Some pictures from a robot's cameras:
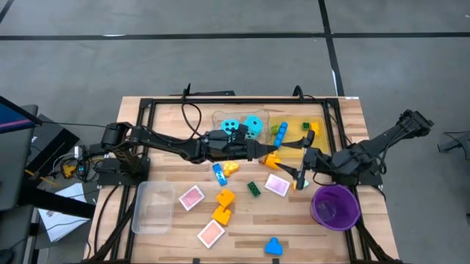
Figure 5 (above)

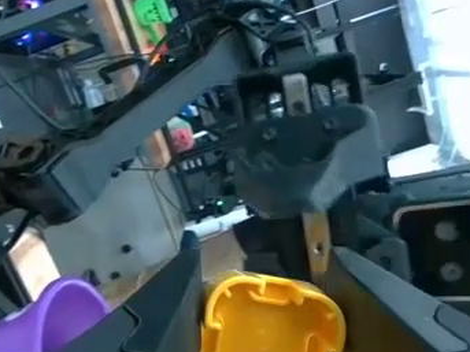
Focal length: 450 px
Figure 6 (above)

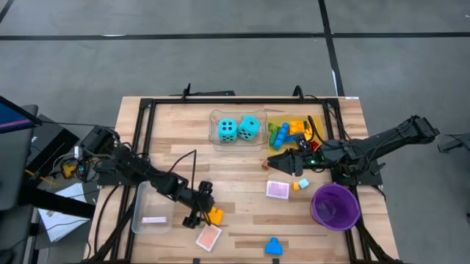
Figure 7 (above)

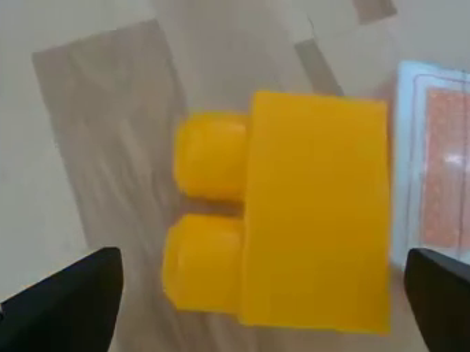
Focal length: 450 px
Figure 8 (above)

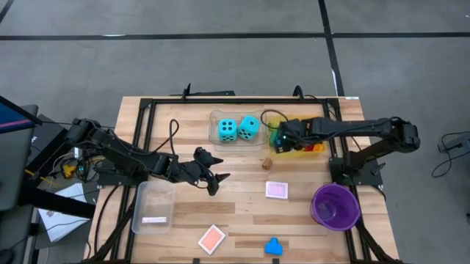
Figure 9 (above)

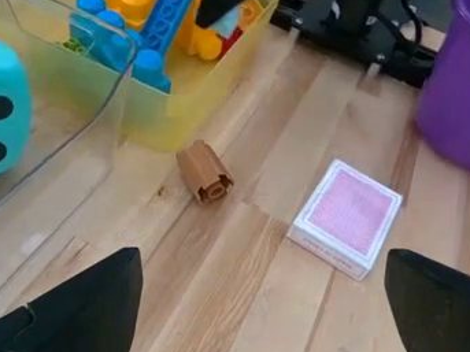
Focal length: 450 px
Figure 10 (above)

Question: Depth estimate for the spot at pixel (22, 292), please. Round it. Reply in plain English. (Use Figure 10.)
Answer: Depth: 0.3 m.

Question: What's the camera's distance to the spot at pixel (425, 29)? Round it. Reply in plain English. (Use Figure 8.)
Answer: 0.2 m from the camera.

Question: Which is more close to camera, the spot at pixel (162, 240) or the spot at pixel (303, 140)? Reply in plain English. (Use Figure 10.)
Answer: The spot at pixel (162, 240) is closest.

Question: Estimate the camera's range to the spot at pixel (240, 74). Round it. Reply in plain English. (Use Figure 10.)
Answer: The spot at pixel (240, 74) sits about 0.5 m away.

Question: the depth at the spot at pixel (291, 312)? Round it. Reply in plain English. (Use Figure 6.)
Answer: Roughly 0.1 m.

